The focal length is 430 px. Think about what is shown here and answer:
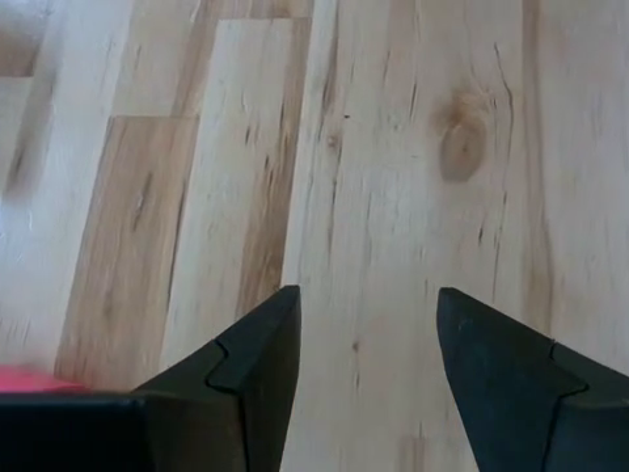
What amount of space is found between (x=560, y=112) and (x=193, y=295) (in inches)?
6.31

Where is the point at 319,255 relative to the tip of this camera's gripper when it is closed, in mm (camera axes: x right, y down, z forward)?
(-12, -13, 55)

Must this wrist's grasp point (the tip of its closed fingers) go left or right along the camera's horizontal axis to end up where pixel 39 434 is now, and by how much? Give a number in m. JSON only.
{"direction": "left", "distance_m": 0.037}

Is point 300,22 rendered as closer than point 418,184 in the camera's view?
No

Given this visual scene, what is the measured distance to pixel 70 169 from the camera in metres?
0.191

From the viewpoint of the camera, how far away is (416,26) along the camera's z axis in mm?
179

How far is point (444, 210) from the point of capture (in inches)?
6.30

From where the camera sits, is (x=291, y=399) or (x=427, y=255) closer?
(x=291, y=399)

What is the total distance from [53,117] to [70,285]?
0.080m

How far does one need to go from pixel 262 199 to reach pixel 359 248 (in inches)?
1.74

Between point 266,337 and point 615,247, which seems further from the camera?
point 615,247

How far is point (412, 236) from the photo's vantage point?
16.0 cm

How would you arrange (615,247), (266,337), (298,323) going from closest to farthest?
(266,337) < (298,323) < (615,247)

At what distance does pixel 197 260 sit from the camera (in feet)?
0.564

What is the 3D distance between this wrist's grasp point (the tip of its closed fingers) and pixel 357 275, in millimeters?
51

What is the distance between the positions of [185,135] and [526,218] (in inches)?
5.61

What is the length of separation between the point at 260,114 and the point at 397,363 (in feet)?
0.377

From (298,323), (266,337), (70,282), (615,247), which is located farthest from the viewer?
(70,282)

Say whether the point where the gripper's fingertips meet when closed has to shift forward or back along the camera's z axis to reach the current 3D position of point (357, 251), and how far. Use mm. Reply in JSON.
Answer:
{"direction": "forward", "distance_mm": 53}

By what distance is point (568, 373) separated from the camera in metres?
0.062

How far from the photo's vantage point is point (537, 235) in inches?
6.00

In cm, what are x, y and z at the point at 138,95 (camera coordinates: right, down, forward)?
(-7.9, -6.4, 19.4)

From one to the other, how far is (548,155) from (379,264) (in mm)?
77

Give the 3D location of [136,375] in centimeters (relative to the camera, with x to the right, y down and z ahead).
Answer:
(-6.9, 5.4, 16.5)

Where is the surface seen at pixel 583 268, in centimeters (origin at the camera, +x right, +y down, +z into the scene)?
(9.6, 1.2, 14.7)

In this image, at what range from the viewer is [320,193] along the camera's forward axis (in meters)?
0.170

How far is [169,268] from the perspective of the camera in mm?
173
